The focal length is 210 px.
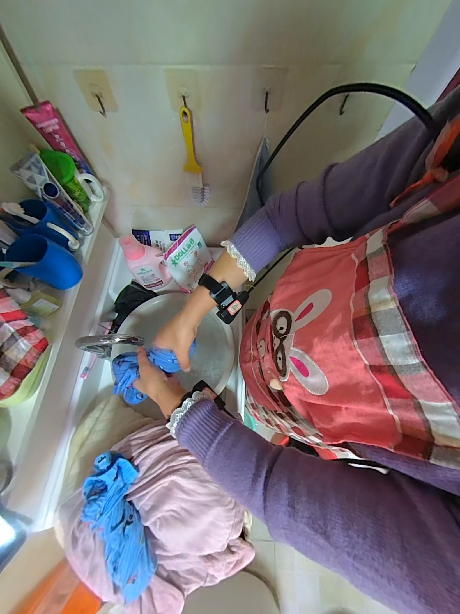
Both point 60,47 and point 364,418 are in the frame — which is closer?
point 364,418

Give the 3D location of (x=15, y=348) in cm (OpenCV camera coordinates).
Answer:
(-30.4, 5.9, 29.8)

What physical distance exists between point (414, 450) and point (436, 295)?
0.375ft

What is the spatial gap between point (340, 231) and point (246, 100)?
0.33 meters

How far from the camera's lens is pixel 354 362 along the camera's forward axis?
179 mm

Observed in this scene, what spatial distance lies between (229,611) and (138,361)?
1126 millimetres

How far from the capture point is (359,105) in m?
0.40

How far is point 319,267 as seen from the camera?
264 mm

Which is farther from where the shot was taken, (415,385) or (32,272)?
(32,272)

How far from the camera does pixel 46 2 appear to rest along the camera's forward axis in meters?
0.30

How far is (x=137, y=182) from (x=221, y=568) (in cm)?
85.7

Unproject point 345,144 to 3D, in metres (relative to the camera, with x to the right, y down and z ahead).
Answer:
(0.262, -0.367, 0.474)

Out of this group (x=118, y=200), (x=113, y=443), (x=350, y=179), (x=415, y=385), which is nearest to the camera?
(x=415, y=385)

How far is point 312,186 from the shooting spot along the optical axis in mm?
289

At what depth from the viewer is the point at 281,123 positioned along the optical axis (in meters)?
0.45

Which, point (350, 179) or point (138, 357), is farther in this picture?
point (138, 357)

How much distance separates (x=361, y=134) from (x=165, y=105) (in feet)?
1.37

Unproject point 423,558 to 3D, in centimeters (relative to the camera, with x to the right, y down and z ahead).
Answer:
(12.7, 16.4, 13.7)

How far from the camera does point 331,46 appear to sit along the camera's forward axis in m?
0.31

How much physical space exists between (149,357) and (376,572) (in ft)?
1.27

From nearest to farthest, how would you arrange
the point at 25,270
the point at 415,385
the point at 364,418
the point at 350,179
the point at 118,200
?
the point at 415,385 < the point at 364,418 < the point at 350,179 < the point at 25,270 < the point at 118,200

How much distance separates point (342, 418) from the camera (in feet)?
0.62

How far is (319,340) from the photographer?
20.9 cm
